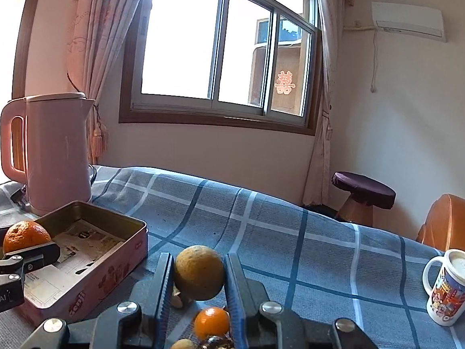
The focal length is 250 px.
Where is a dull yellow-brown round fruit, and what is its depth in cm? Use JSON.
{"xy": [200, 272], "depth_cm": 10.4}
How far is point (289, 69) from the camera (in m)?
1.884
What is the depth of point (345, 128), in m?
2.145
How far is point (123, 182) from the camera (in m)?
0.534
